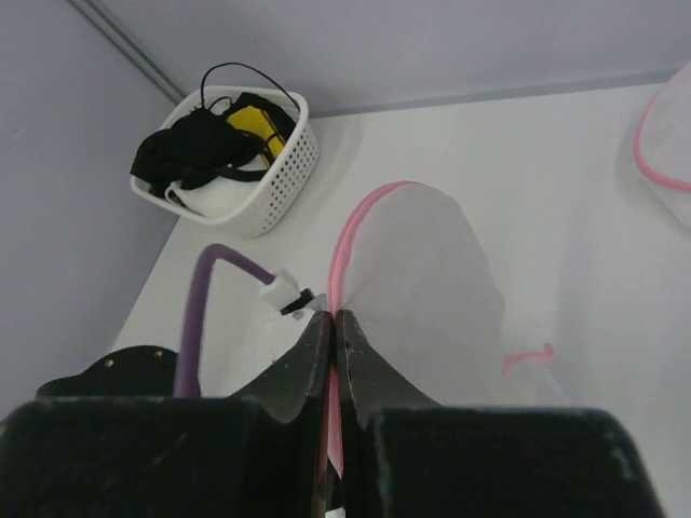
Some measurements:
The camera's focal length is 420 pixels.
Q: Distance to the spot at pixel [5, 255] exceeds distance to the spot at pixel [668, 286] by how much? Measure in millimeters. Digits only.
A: 263
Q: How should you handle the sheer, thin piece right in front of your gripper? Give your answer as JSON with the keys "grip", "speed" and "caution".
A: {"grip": "light pinch on the edging", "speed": "slow", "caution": "avoid snagging or tearing the thin material"}
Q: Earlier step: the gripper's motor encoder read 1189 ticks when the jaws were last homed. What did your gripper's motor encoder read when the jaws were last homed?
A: It read 1189 ticks.
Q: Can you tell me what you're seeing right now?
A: My dark gripper is over a white surface with sheer white pieces trimmed in pink, a purple curved strip on the left, and a white basket holding black and yellow items at the back.
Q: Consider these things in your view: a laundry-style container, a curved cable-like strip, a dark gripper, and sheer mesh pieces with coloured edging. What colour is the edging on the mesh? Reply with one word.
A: Pink
